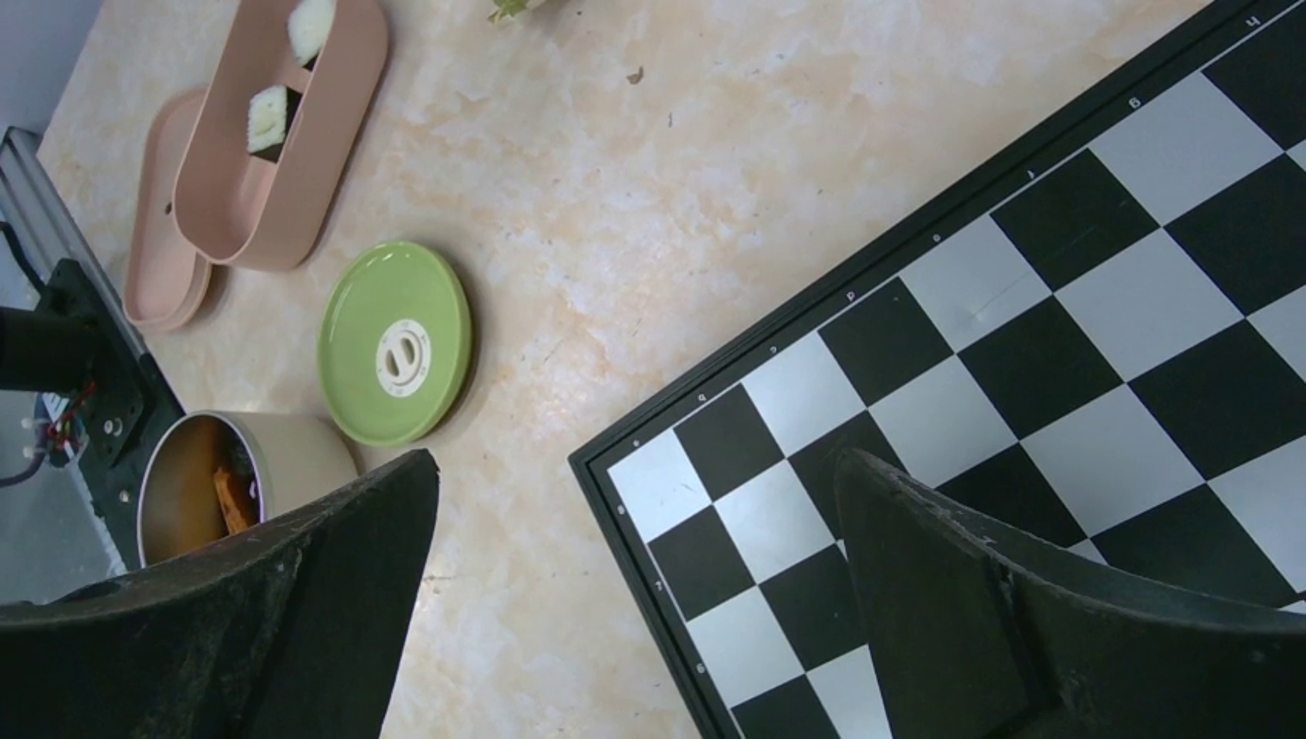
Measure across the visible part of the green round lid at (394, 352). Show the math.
Physical span ~ 11.3 cm
Endpoints: (394, 242), (394, 444)
Span in pixels = 444 - 242 = 202 px
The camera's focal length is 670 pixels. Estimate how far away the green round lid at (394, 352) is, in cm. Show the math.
Depth = focal length * physical span / span in pixels = 670 * 11.3 / 202 = 37.5 cm
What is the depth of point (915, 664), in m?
0.11
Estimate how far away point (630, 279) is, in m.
0.32
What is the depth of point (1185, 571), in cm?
19.7
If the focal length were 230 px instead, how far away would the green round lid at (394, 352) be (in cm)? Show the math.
Depth = focal length * physical span / span in pixels = 230 * 11.3 / 202 = 12.9 cm
